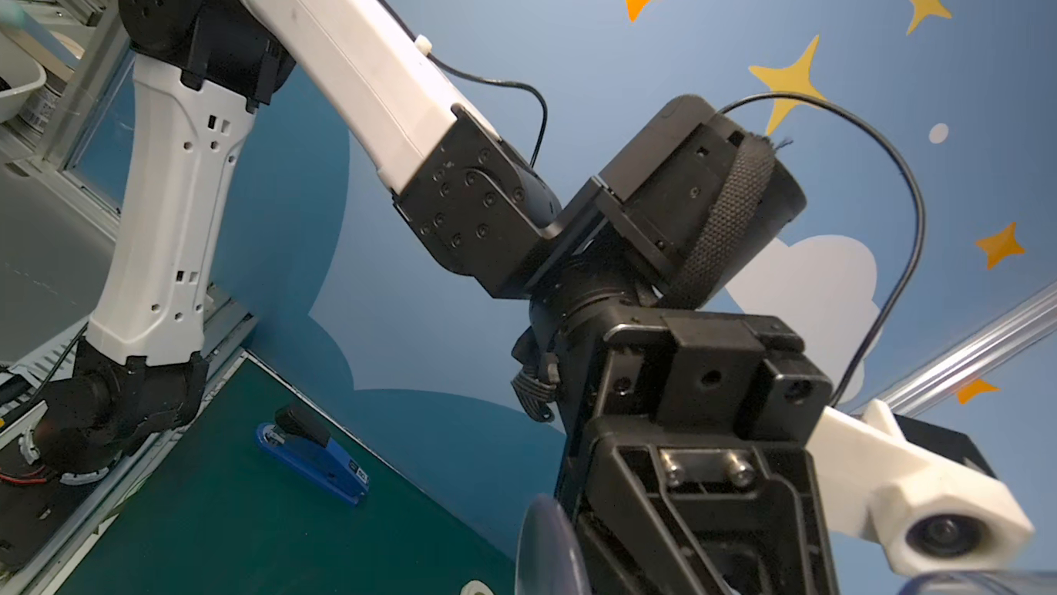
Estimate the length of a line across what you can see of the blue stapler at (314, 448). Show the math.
True size ≈ 13.9 cm
Opposite edges: (273, 421), (368, 484)
Apparent size = √((368 − 273)² + (484 − 421)²) = 114 px
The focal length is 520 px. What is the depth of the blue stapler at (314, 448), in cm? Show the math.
Distance = focal length × true size ÷ apparent size = 520 × 13.9 ÷ 114 = 63.4 cm
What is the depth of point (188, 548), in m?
0.486
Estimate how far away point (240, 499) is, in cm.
55.6
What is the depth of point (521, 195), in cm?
24.9
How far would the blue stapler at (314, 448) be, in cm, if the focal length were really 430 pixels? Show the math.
Distance = focal length × true size ÷ apparent size = 430 × 13.9 ÷ 114 = 52.4 cm
